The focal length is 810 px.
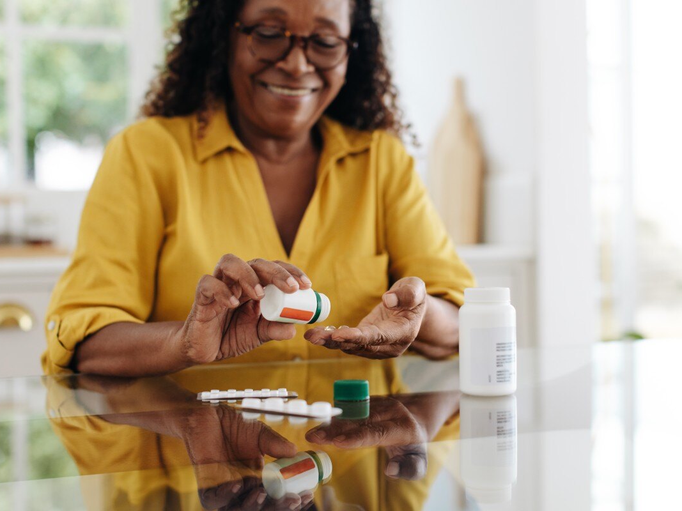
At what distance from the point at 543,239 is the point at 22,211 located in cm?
168

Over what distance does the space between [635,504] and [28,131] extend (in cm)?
266

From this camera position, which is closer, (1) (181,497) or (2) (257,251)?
(1) (181,497)

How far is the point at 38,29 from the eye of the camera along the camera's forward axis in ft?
9.17

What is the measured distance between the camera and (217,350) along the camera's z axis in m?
1.03

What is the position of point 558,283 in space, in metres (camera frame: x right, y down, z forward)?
(0.66, 0.09, 2.45)

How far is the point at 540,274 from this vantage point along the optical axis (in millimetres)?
2438

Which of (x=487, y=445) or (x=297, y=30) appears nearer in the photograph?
(x=487, y=445)

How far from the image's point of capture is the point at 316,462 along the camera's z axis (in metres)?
0.66

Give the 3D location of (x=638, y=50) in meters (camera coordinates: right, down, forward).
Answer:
(1.31, -0.90, 3.53)

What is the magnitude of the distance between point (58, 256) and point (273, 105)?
121 centimetres

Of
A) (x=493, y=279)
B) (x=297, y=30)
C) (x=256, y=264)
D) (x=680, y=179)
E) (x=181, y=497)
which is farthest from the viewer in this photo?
(x=680, y=179)

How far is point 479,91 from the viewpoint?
2.70 metres

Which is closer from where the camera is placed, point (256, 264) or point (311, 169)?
point (256, 264)

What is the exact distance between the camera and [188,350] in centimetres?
103

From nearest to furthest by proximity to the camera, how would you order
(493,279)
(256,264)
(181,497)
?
1. (181,497)
2. (256,264)
3. (493,279)

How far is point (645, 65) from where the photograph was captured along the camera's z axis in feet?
11.6

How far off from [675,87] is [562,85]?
54.9 inches

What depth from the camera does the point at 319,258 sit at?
1.47 metres

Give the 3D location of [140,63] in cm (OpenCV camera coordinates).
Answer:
(-71, -68, 288)

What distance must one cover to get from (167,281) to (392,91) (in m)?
0.68

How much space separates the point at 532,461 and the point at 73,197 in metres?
2.36

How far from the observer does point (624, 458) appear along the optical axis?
70 cm
